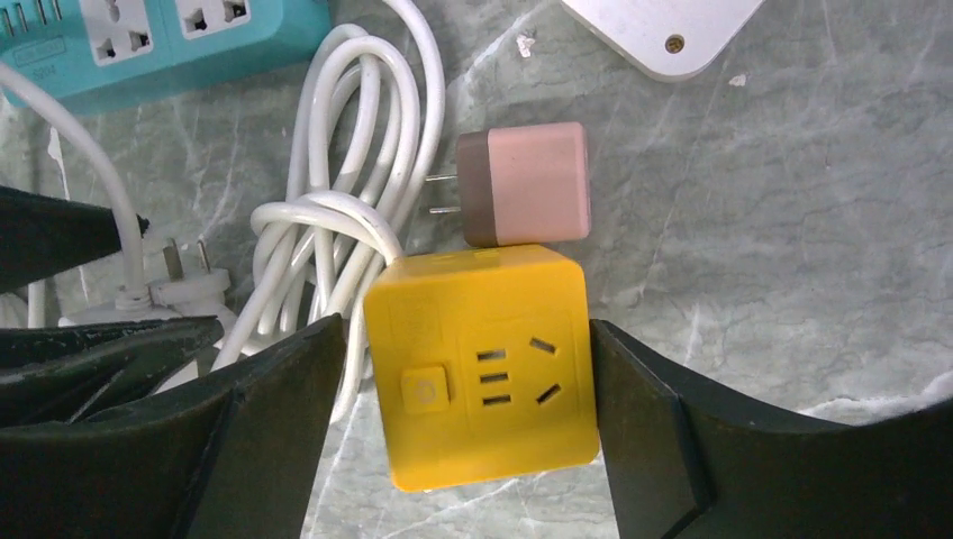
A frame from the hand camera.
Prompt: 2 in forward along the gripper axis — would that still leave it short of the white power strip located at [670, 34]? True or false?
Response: True

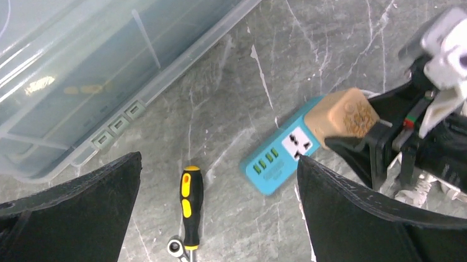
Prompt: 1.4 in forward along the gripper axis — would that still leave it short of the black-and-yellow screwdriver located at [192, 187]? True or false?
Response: True

